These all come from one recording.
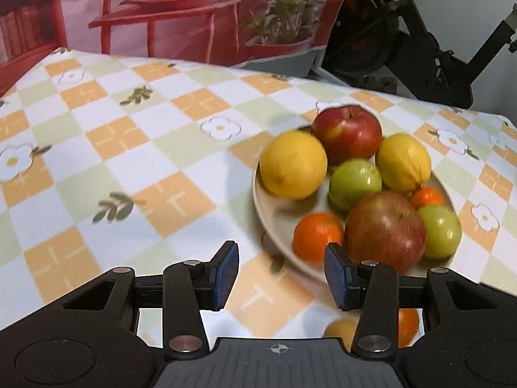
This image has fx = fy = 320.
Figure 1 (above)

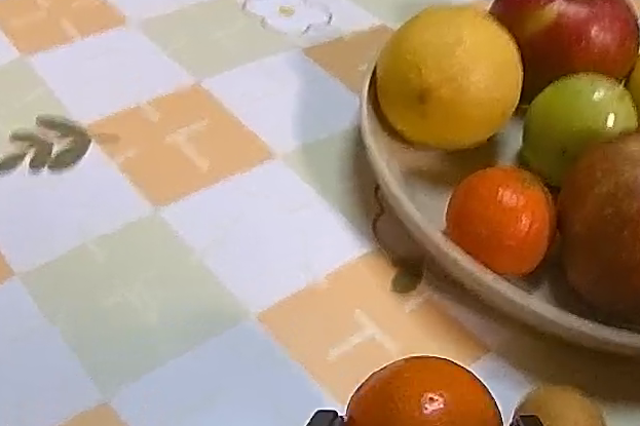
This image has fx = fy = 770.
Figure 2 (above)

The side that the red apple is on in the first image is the right.
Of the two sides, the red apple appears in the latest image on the right.
